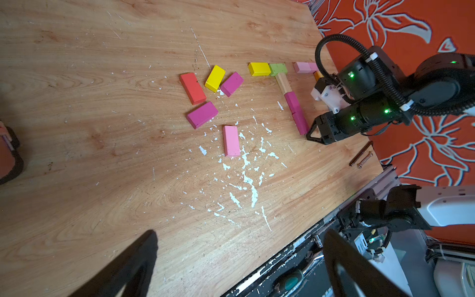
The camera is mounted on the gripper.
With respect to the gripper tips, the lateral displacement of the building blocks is 7.4 centimeters to the left.
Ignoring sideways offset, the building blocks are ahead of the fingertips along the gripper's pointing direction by 26.0 centimeters.
